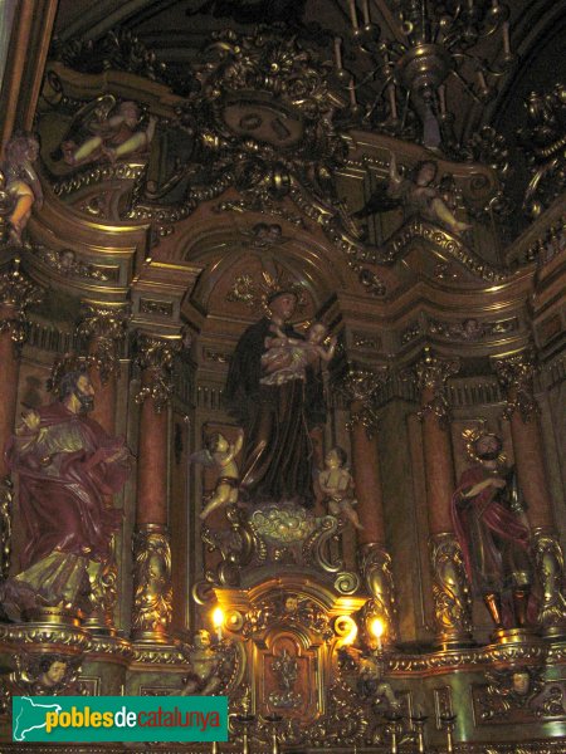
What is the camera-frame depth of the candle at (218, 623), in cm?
914.8
